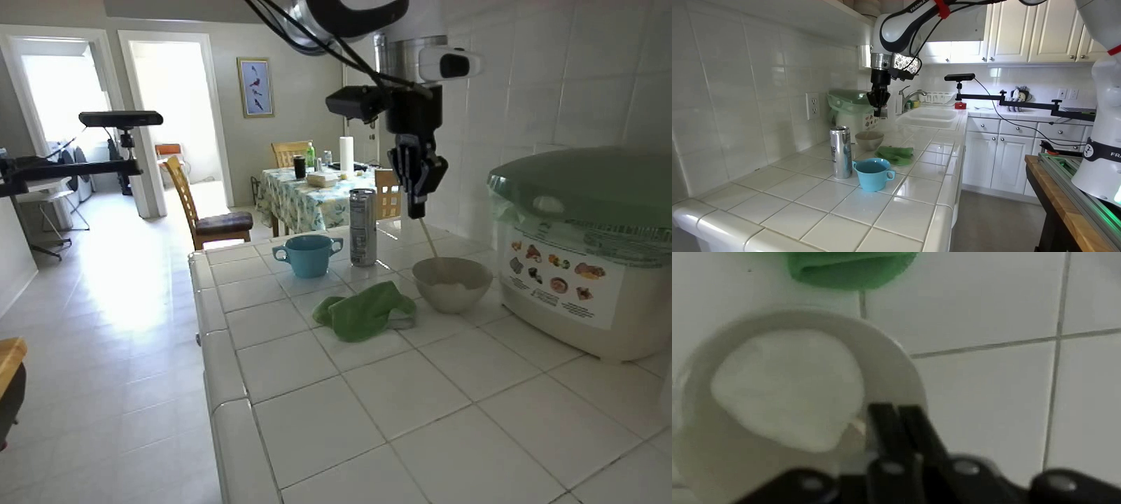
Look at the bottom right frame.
Question: From the viewpoint of this shot, is the point at 925,418 under 30 centimetres away?
Answer: Yes.

Question: What is the depth value of the point at 697,411?
Answer: 28.9 centimetres.

Question: Compute the norm of the vector from the point at 672,253 to the point at 1031,394.
Answer: 22.4 centimetres.

Question: What's the distance from my viewpoint to the point at 1042,489?
Answer: 12.4 centimetres.

